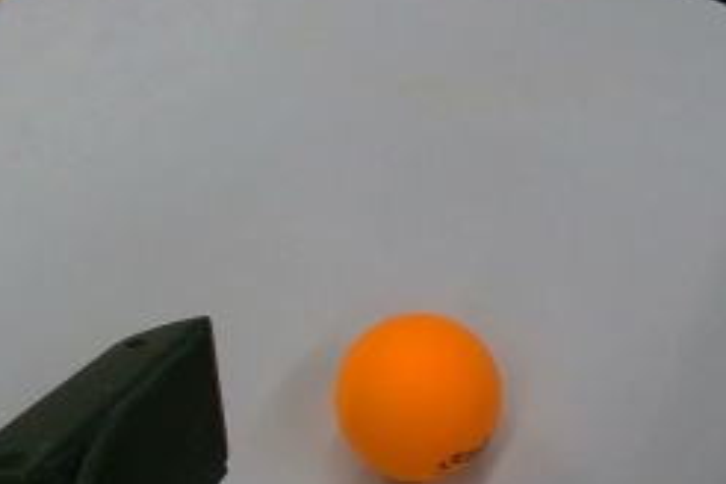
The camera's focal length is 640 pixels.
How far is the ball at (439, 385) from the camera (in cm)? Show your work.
Real size ≈ 3.8 cm
Edge pixels: (343, 434), (491, 360)
Size in the image = √((491 - 343)² + (434 - 360)²) = 165 px
Depth = focal length · real size / size in the image = 640 · 3.8 / 165 = 14.7 cm
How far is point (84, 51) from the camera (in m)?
0.227
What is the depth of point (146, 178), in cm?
20.2
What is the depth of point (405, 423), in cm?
14.0
